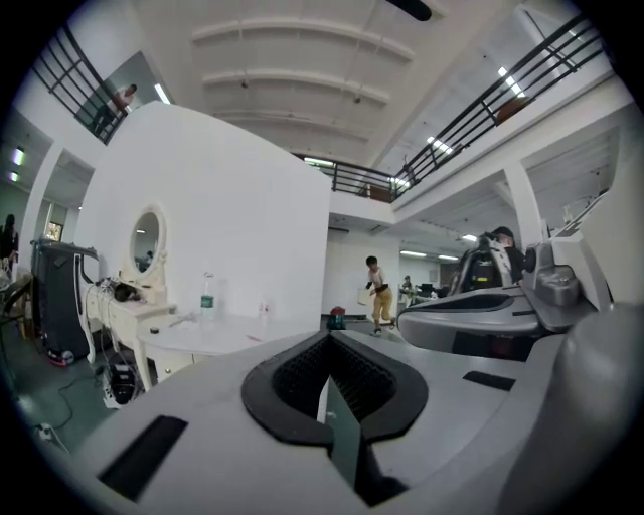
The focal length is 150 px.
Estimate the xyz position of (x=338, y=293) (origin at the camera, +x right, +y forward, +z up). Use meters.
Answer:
(0.291, 3.697, -0.910)

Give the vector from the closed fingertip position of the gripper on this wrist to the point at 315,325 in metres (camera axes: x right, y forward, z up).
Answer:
(-0.096, 1.009, -0.482)

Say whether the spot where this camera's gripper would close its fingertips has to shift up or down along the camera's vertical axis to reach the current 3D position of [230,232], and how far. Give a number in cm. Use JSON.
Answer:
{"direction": "up", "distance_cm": 23.8}

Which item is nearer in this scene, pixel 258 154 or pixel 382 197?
pixel 258 154

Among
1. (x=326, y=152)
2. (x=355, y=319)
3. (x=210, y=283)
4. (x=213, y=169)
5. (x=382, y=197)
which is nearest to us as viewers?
(x=210, y=283)

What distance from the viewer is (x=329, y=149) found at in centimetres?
482.6

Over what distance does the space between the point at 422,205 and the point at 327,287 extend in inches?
104.26

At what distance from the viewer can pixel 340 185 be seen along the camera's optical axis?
3.140 m

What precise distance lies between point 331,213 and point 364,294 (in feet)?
7.332

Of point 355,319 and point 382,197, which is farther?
point 355,319

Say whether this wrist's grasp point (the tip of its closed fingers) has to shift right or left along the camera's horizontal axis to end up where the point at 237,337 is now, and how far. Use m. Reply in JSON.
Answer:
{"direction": "left", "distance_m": 0.479}

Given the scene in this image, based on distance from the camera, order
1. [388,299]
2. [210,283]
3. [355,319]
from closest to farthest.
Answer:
1. [210,283]
2. [388,299]
3. [355,319]

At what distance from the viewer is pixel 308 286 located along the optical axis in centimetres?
114.2

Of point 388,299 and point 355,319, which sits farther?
point 355,319

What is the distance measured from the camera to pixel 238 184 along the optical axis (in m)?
1.111

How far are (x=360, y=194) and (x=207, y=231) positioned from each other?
2922 millimetres

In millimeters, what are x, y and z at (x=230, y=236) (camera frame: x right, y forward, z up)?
(-745, 1067, 153)

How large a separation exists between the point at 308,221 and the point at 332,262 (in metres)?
2.599

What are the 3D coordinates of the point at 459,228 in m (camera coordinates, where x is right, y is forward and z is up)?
(3.306, 3.076, 0.692)

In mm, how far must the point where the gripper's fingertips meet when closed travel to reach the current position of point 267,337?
836

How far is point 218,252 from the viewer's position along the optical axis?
1.039 metres

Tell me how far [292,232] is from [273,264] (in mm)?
281

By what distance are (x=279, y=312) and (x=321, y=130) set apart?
5.310 m

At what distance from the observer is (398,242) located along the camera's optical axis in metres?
4.233

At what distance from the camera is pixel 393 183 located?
3.162m

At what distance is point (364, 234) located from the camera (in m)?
4.007

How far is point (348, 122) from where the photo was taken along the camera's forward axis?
3.674 metres
